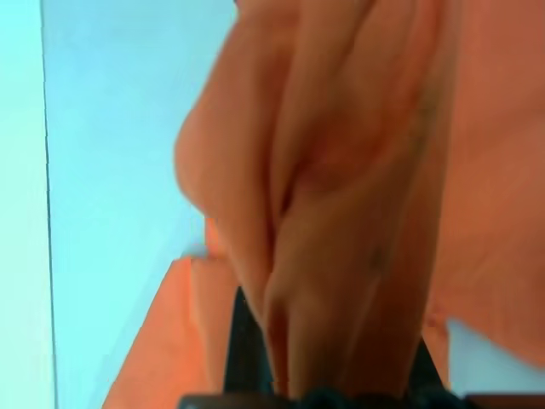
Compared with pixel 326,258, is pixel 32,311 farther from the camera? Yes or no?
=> yes
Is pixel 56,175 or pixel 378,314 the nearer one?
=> Between pixel 56,175 and pixel 378,314, the lens is nearest to pixel 378,314.
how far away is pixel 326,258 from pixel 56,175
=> From pixel 56,175 to pixel 326,258 it is 0.240m.
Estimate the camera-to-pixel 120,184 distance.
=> In this image, the depth of pixel 120,184 is roughly 0.225m.
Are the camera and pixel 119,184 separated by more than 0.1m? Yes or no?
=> yes
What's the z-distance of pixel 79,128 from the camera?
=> Measured from the camera, pixel 79,128 is 0.247m away.
